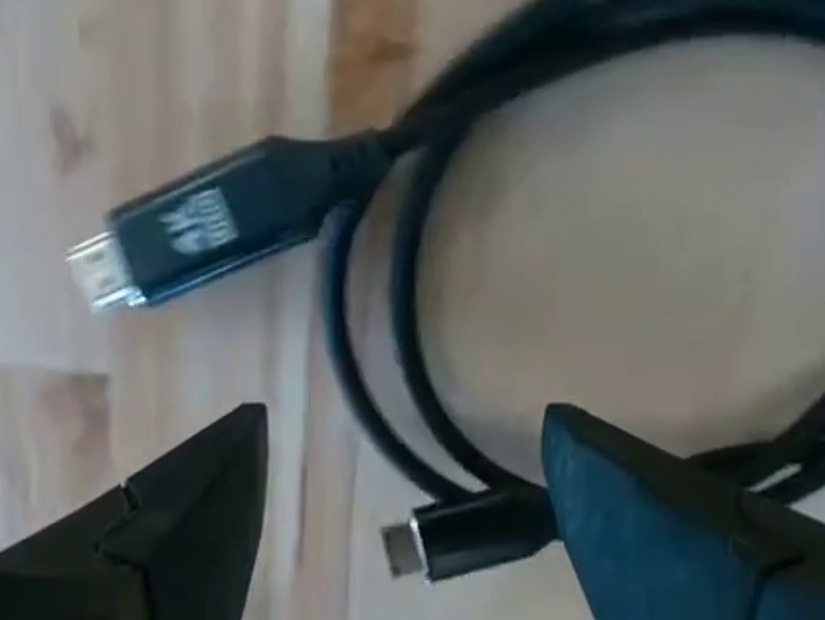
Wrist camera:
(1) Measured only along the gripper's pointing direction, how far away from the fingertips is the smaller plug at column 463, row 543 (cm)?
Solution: About 1.7 cm.
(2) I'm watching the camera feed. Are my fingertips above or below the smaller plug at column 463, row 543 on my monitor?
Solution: Above.
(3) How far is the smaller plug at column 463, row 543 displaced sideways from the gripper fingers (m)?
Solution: 0.015 m right.
